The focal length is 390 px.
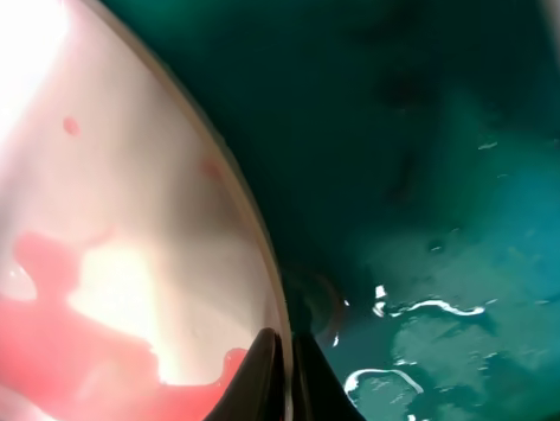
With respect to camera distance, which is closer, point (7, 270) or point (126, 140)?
point (126, 140)

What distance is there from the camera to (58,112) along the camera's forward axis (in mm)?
83

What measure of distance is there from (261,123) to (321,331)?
0.175ft

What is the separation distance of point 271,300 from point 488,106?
62 millimetres

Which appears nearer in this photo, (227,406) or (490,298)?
(227,406)

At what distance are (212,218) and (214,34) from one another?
0.038 meters

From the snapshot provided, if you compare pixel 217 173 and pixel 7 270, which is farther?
pixel 7 270

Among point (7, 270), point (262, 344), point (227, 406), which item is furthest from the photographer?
point (7, 270)

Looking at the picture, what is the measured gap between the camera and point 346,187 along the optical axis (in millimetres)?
81

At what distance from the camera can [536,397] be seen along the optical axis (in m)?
0.095

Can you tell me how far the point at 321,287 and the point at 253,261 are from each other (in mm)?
17

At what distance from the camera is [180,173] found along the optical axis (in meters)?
0.084

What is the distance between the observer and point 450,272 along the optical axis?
85 mm

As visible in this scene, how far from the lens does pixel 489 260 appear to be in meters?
0.082

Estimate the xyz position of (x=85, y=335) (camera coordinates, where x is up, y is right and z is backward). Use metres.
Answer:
(-0.035, -0.055, -0.109)

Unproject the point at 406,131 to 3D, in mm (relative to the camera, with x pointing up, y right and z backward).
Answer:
(15, 24, -74)

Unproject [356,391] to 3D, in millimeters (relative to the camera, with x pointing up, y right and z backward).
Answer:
(-49, 21, -104)

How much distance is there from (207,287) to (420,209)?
5.3 centimetres

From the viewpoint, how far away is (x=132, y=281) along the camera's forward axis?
0.323 ft

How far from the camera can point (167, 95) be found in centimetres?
7.8

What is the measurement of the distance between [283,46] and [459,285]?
0.064 meters

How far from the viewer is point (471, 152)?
0.241ft

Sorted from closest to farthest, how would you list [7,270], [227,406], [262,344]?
[227,406], [262,344], [7,270]
